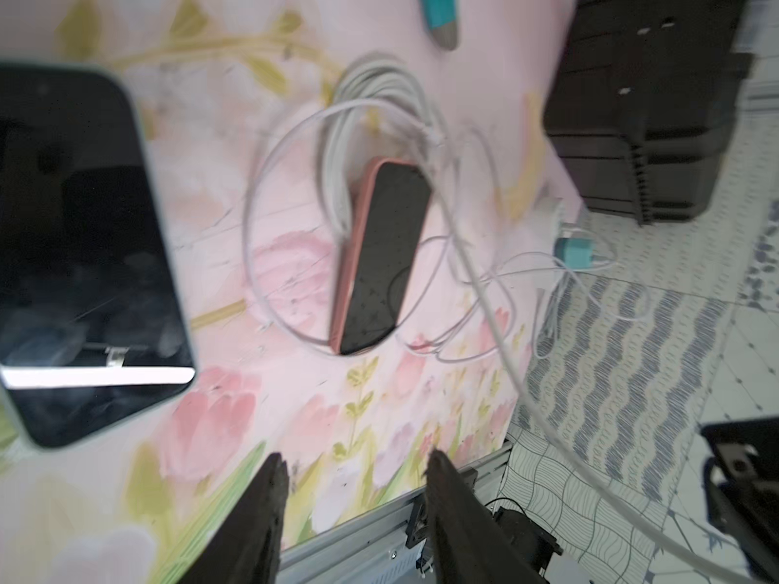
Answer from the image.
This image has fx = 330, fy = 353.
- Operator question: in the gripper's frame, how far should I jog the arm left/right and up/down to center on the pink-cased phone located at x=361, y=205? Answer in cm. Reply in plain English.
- The alignment correction needed for the pink-cased phone located at x=361, y=205 in the gripper's frame is 0.3 cm to the right and 3.2 cm up.
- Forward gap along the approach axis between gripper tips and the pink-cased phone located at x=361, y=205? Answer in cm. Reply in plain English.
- The fingertips would come level with the pink-cased phone located at x=361, y=205 after a forward move of 15.9 cm.
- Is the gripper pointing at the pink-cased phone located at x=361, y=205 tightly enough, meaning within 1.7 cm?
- No
